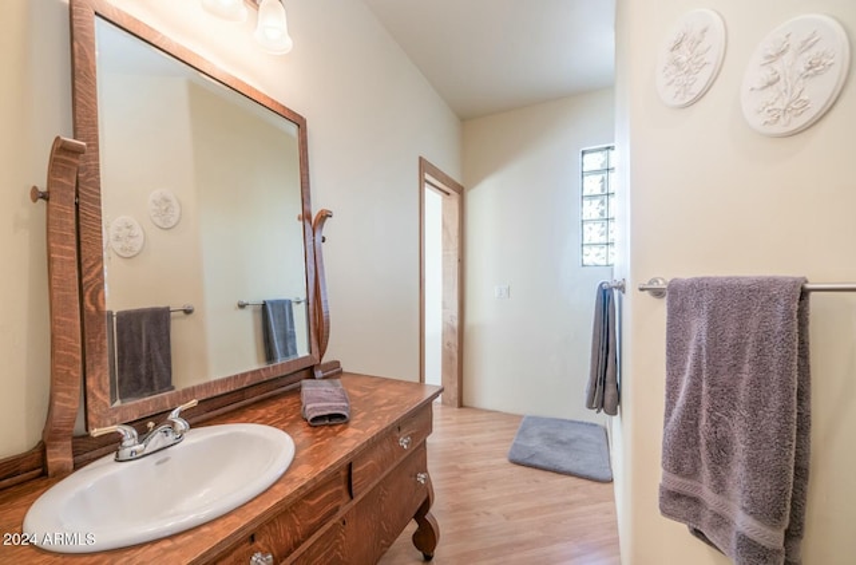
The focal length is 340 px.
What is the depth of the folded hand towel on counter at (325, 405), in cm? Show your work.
Edge pixels: (301, 402), (349, 402)
Physical size ≈ 14.3 cm
Apparent size = 349 − 301 = 48 px
Distance from the camera = focal length × physical size ÷ apparent size = 340 × 14.3 ÷ 48 = 101.3 cm
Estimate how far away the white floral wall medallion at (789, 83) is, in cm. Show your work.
Edge pixels: (795, 16), (795, 134)
Physical size ≈ 26.8 cm
Apparent size = 134 − 16 = 118 px
Distance from the camera = focal length × physical size ÷ apparent size = 340 × 26.8 ÷ 118 = 77.2 cm
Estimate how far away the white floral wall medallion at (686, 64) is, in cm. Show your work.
Edge pixels: (715, 11), (667, 106)
Physical size ≈ 29.4 cm
Apparent size = √((715 − 667)² + (106 − 11)²) = 106 px
Distance from the camera = focal length × physical size ÷ apparent size = 340 × 29.4 ÷ 106 = 94.3 cm
